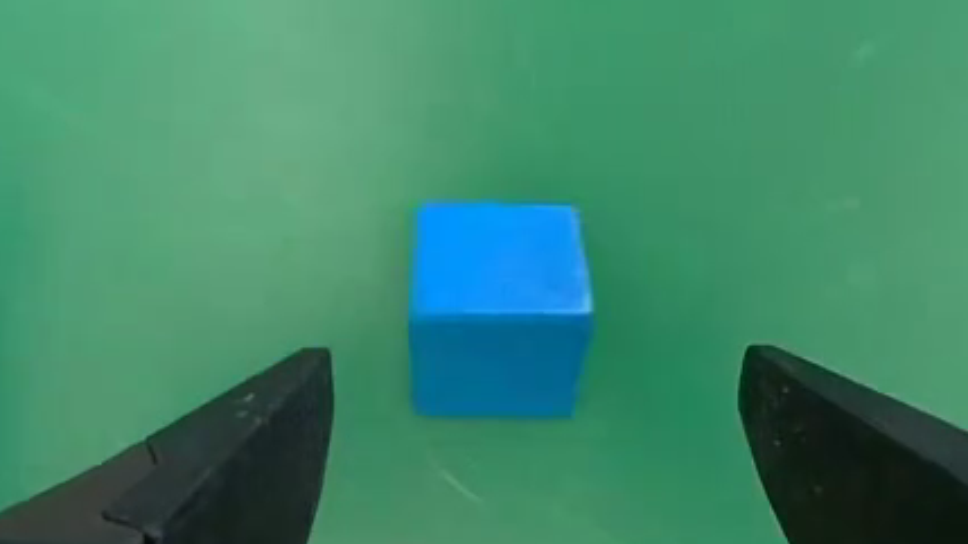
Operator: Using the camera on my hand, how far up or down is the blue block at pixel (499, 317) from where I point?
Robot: up: 7mm
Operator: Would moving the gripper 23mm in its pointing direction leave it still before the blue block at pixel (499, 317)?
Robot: nope
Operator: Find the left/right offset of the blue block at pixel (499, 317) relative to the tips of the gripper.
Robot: left: 5mm
